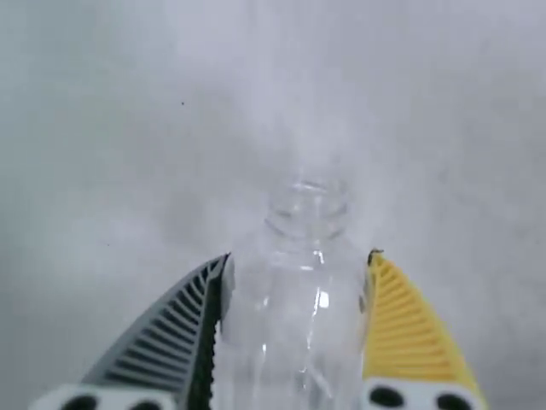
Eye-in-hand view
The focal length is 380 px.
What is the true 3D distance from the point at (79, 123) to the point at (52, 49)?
3.2 centimeters.
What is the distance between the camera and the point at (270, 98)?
15.4 centimeters.
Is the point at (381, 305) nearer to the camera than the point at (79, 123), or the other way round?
The point at (381, 305).
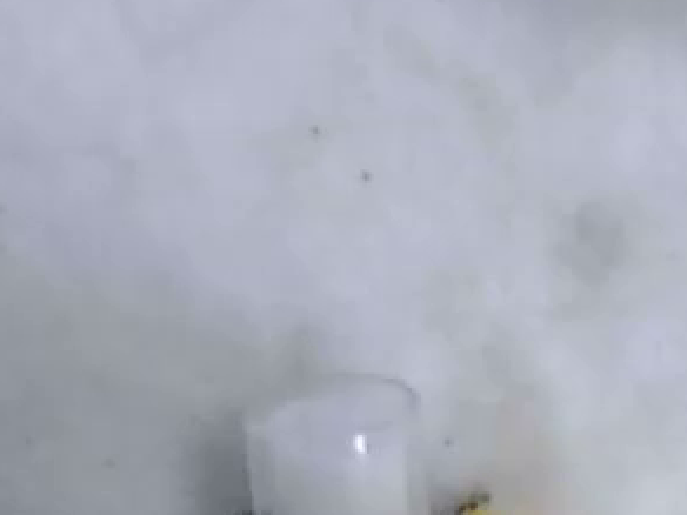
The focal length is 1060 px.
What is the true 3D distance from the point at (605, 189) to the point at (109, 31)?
5.4 centimeters.
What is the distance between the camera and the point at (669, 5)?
10.9 centimeters.
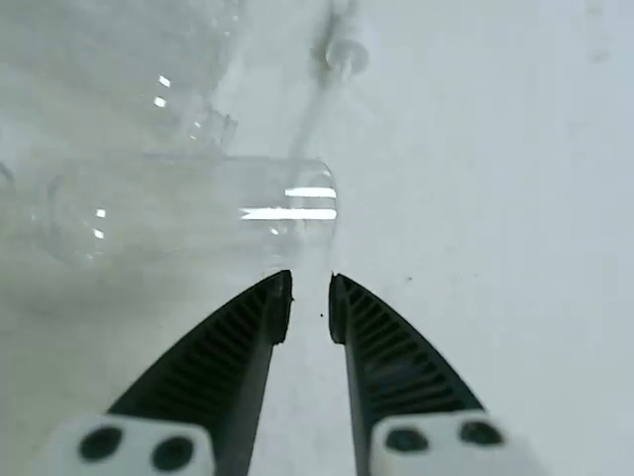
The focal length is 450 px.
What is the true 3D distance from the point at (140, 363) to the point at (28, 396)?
3.9 centimeters.
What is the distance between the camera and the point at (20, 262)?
17.7 centimeters.
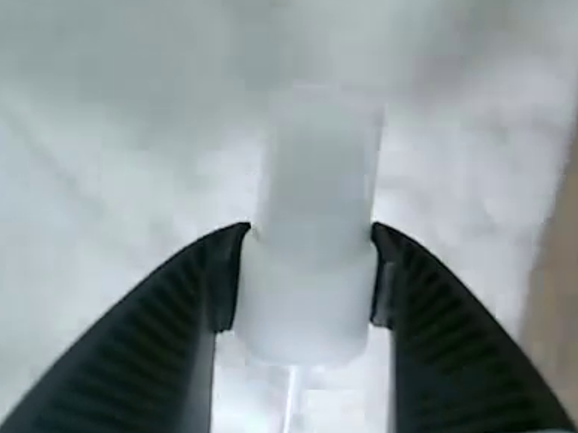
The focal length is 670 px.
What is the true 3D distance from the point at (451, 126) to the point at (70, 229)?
8.8 centimeters.
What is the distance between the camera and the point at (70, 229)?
15.5 centimeters.
